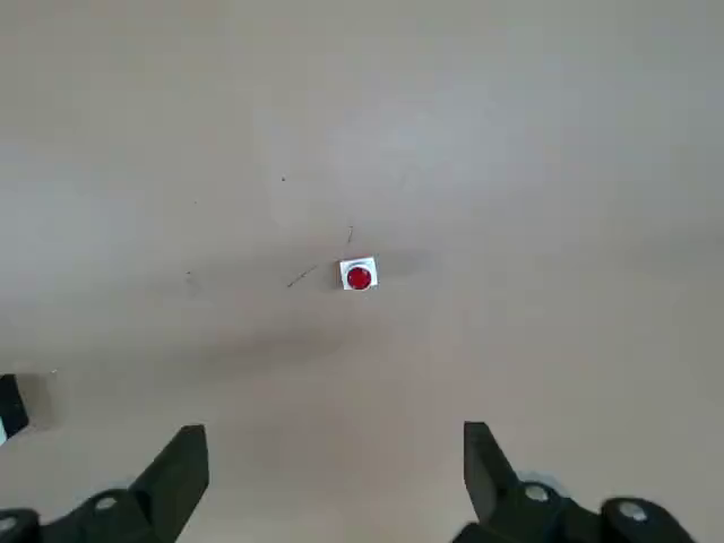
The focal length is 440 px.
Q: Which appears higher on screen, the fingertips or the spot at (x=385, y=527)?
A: the fingertips
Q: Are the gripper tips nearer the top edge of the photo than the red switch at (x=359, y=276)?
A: no
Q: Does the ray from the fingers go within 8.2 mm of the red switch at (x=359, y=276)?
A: no
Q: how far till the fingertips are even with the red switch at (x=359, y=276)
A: about 288 mm
